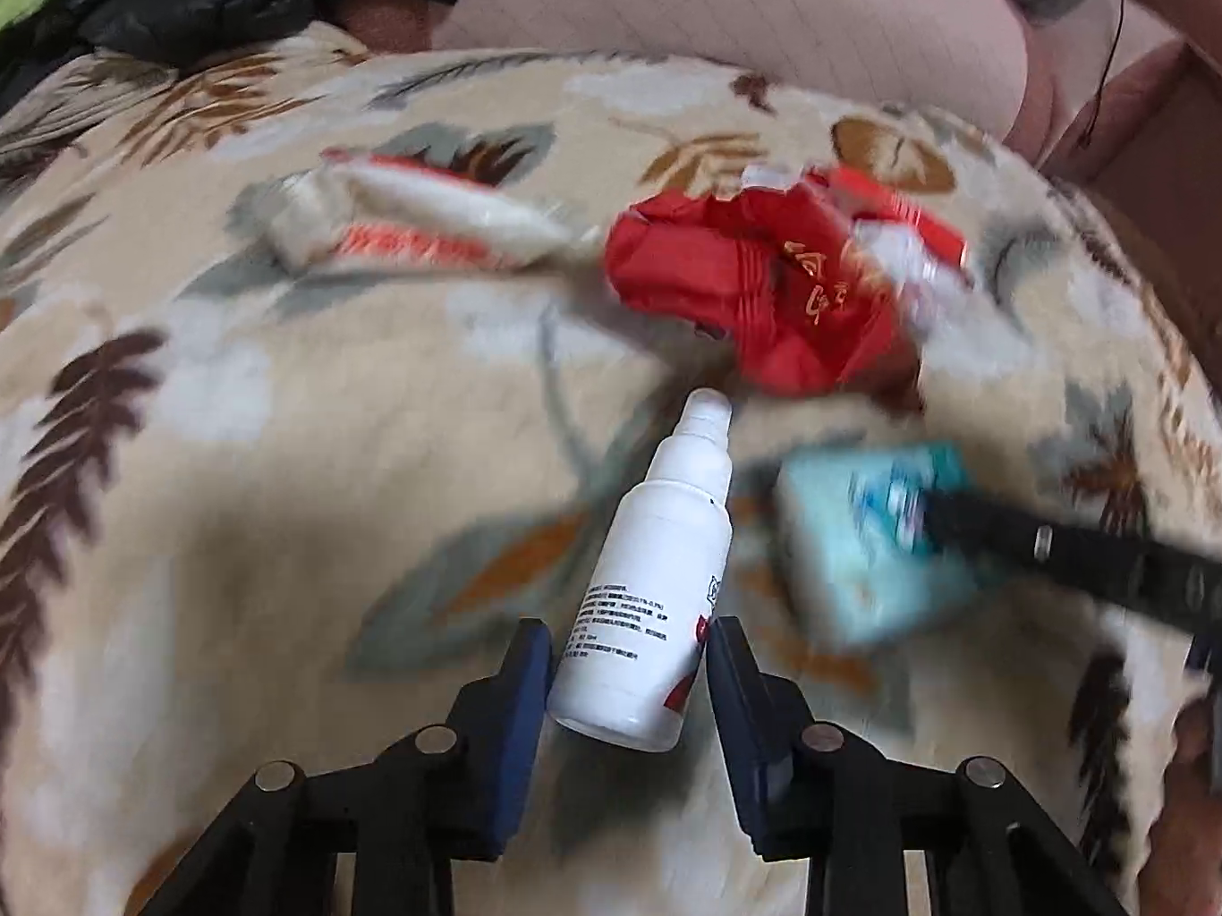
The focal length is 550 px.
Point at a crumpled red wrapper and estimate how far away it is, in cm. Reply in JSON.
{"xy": [759, 289], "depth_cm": 13.7}
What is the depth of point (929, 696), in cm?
14.1
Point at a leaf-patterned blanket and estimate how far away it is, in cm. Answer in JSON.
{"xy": [185, 478], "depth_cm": 12.3}
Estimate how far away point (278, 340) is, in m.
0.150
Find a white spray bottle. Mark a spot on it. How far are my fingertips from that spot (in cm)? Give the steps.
Where the fingertips would meet: at (629, 635), depth ≈ 13.1 cm
White spray bottle: at (647, 585), depth ≈ 11.5 cm
Forward = object depth - fingertip depth = 11.5 - 13.1 = -1.6 cm
Right of the fingertips ≈ 0.4 cm
Down from the fingertips ≈ -1.5 cm
Distance = sqrt(forward^2 + right^2 + down^2) = sqrt((-1.6)^2 + 0.4^2 + (-1.5)^2) = 2.2 cm
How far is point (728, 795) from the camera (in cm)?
12.0
